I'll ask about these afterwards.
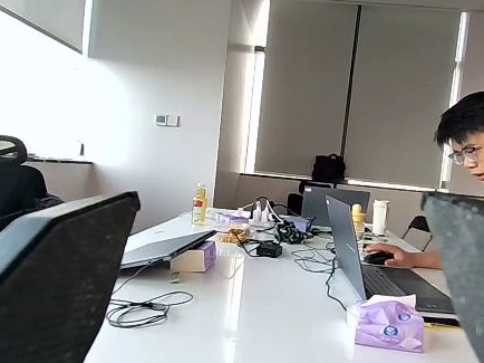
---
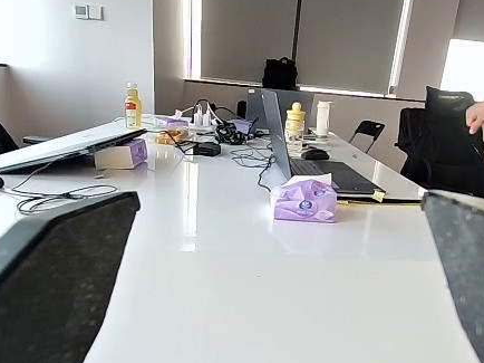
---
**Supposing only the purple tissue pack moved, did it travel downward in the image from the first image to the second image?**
no

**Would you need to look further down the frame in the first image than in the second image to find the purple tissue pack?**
yes

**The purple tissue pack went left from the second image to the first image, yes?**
no

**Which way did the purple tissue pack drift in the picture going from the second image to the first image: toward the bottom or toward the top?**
toward the bottom

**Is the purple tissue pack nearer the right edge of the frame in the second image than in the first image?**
no

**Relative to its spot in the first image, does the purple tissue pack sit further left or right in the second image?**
left

